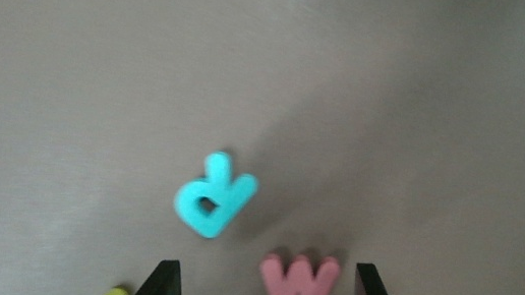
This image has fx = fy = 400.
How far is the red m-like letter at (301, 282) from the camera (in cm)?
18.6
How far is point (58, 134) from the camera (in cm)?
17.6
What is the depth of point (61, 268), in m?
0.182
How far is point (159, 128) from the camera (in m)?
0.178
